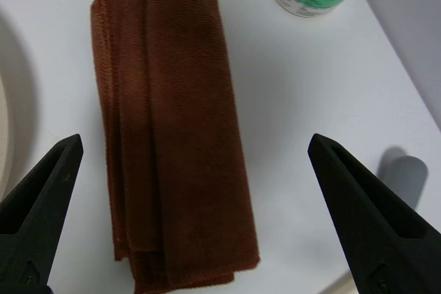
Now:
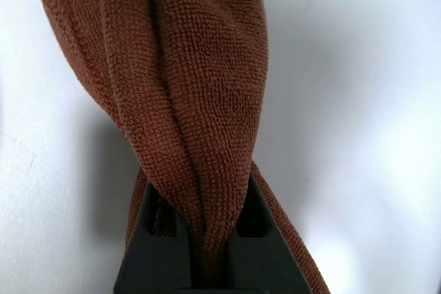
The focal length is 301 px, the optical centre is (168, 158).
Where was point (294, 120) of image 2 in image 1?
[254, 129]
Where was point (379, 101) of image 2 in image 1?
[319, 117]
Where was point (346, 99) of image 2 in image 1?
[294, 115]
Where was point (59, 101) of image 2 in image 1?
[85, 112]
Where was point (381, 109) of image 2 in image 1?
[320, 123]
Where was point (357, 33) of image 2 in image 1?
[301, 68]
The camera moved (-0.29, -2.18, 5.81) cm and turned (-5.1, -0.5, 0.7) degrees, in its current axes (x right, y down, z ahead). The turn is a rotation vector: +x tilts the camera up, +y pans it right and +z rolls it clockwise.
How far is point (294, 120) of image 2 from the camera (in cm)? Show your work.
Same point in image 1: (254, 129)
Lens distortion: small
With the camera's turn undone = (254, 129) rotated by (5.1, 0.5, -0.7) degrees = (257, 100)
Disparity in x = 257 - 294 = -37 px
Pixels from centre = 257 - 168 = 89 px
Depth = (focal length × move right - pixels from centre × move ahead) / disparity = (301 × (-0.29) - 89 × 5.81) / (-37) = (-87.29 - 517.09) / (-37) = -604.38 / (-37) = 16.3 cm
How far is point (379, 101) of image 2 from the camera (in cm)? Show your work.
Same point in image 1: (319, 117)
Lens distortion: small
With the camera's turn undone = (319, 117) rotated by (5.1, 0.5, -0.7) degrees = (324, 87)
Disparity in x = 324 - 379 = -55 px
Pixels from centre = 324 - 168 = 156 px
Depth = (focal length × move right - pixels from centre × move ahead) / disparity = (301 × (-0.29) - 156 × 5.81) / (-55) = (-87.29 - 906.36) / (-55) = -993.65 / (-55) = 18.1 cm
